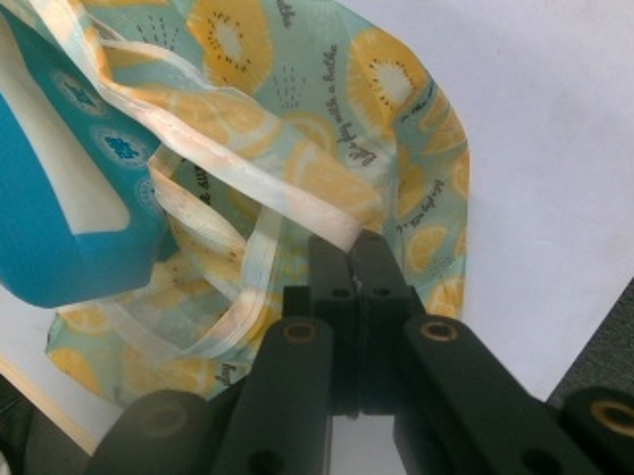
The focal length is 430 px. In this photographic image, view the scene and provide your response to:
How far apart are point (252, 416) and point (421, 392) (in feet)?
0.089

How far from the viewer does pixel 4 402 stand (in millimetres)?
460

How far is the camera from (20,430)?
1.494 ft

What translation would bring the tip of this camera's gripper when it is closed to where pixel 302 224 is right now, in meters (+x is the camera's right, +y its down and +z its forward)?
(-0.010, -0.010, 0.002)

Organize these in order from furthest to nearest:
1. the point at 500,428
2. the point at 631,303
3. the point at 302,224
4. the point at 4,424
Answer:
the point at 631,303 → the point at 4,424 → the point at 302,224 → the point at 500,428

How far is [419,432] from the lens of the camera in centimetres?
7.0

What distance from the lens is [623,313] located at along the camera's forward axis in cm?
93.8

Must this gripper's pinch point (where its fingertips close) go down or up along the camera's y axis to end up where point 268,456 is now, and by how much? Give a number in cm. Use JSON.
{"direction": "down", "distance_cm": 1.9}

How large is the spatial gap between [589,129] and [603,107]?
18mm

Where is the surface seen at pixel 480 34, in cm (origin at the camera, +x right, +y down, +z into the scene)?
(12.2, -15.1, 32.2)

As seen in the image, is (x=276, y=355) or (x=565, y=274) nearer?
(x=276, y=355)

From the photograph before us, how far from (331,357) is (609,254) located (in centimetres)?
31.0

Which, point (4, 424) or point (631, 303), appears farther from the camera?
point (631, 303)

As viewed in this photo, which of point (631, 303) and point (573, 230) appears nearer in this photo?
point (573, 230)

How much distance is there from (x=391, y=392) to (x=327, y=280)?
25mm

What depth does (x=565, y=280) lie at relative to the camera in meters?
0.304

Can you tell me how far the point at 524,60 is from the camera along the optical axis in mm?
318

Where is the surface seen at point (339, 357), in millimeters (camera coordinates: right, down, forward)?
(4, 23, 83)

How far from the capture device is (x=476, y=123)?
0.318 meters

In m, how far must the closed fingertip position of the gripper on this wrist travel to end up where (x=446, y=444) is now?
0.060

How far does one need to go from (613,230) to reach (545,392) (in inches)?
4.82

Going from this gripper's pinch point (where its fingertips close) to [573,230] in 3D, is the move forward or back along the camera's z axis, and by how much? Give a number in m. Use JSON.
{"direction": "forward", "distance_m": 0.194}

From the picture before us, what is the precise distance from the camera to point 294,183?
4.39 inches

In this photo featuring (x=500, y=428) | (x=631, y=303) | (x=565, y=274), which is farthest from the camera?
(x=631, y=303)

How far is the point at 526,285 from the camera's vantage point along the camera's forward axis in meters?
0.307

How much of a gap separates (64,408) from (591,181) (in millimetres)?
433

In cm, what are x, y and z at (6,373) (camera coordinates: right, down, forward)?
(-25.4, 11.1, 34.3)
